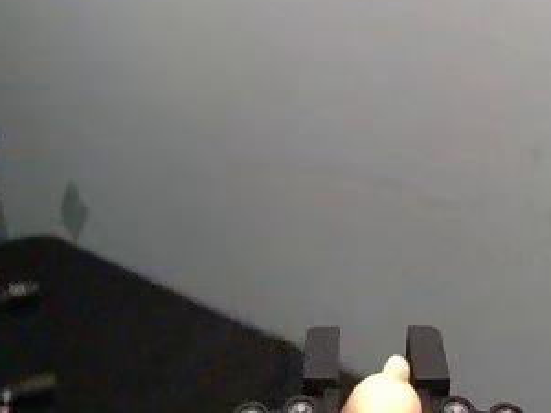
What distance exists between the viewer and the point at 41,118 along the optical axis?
0.915 meters

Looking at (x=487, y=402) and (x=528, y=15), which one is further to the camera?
(x=487, y=402)

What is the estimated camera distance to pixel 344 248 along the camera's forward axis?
23.63 inches

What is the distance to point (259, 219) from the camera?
667 millimetres

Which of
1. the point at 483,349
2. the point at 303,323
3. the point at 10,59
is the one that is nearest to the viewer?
the point at 483,349

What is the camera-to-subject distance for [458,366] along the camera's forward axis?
21.67 inches

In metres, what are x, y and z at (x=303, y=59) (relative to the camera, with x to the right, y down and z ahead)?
(0.023, -0.118, 0.571)

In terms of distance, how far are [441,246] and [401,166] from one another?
0.066 metres

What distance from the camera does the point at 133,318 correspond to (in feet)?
2.445

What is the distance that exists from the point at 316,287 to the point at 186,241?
0.589ft

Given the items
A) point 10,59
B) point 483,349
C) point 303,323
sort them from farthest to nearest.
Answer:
1. point 10,59
2. point 303,323
3. point 483,349

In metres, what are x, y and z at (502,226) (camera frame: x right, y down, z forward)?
(0.154, 0.014, 0.486)

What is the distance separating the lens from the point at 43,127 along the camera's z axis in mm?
917

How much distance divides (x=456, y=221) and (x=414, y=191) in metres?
0.039

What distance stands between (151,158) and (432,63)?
369 mm

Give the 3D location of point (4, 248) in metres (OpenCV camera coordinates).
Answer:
(-0.334, 0.050, 0.939)

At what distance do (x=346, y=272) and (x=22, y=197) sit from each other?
0.575m

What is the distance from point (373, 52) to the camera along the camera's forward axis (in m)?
0.520

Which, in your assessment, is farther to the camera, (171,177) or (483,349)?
(171,177)

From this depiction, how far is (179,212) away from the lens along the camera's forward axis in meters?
0.757

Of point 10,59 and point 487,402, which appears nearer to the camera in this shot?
point 487,402

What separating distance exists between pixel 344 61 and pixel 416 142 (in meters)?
0.085

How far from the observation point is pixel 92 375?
66.0cm
